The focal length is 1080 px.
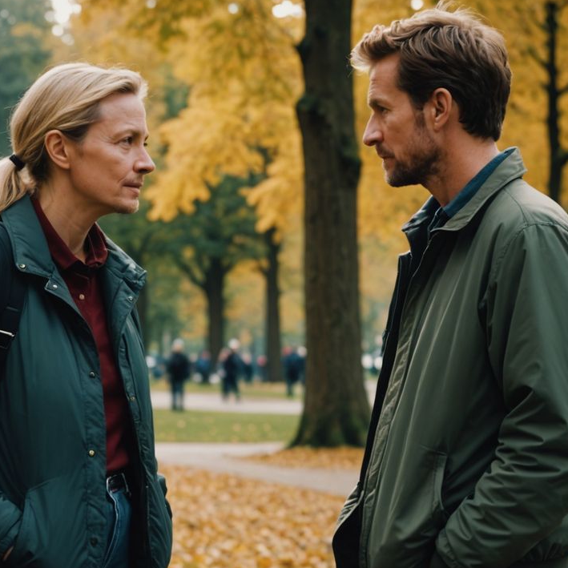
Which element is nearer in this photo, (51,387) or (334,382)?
(51,387)

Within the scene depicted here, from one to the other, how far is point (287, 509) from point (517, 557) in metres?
8.36

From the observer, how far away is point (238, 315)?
2558 inches

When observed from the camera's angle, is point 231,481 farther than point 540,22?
No

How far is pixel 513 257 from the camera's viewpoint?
231 cm

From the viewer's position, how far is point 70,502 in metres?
2.42

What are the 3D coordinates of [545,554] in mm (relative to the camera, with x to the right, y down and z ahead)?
(570, 591, 2348)

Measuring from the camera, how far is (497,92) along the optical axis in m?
2.53

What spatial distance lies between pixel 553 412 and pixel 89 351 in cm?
107

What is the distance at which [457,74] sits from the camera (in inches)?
97.6

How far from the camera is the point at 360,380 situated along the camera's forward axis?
50.3ft

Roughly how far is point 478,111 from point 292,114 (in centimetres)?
1844

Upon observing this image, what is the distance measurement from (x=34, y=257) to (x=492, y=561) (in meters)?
1.23

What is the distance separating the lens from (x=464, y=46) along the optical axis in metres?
2.47

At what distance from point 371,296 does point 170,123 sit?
37.4 metres

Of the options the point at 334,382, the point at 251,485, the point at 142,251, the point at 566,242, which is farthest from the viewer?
the point at 142,251

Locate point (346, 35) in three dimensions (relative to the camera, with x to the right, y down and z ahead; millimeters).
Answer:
(888, -3539, 15486)

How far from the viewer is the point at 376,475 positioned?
257 cm

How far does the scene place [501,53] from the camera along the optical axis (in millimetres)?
2506

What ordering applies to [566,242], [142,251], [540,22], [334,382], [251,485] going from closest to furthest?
[566,242] < [251,485] < [334,382] < [540,22] < [142,251]

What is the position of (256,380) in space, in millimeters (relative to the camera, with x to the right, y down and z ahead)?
(-1488, 5249, 58602)

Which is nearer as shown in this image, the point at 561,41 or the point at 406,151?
the point at 406,151

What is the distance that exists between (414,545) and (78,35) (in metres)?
39.7
